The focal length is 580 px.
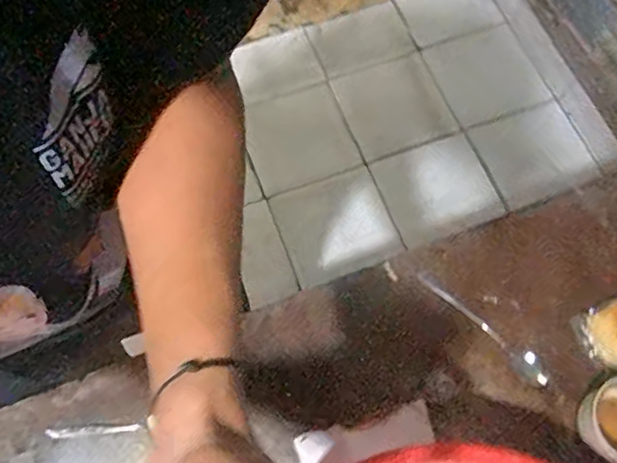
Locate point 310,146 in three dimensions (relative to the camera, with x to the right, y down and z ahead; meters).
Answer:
(0.006, -0.235, 1.599)

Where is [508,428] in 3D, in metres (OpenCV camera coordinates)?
(0.229, 0.226, 0.669)

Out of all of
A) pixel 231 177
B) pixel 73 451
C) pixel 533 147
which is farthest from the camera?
pixel 533 147

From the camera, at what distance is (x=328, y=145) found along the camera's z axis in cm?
160.3

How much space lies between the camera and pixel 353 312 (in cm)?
72.8

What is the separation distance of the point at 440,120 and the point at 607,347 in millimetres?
1171

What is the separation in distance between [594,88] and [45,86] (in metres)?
1.611

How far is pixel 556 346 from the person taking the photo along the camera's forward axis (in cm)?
70.0

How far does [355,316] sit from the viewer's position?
725mm

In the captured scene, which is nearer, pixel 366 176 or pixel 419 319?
pixel 419 319

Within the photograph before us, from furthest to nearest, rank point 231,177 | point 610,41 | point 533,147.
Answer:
point 533,147, point 610,41, point 231,177

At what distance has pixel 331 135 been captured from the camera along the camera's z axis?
5.309 ft

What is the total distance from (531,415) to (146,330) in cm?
51.5

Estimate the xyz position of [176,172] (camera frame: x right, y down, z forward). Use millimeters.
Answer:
(-84, -38, 365)

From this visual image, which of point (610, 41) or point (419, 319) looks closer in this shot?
point (419, 319)

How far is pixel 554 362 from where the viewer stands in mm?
692

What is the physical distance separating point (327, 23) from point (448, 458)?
158.7cm

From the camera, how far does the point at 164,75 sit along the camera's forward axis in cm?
39.9

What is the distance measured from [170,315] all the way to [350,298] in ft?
1.392

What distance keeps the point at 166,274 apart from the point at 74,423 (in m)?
0.422

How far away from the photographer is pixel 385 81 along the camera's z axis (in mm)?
1822

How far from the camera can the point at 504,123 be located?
1.995 metres

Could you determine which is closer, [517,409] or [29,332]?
[29,332]
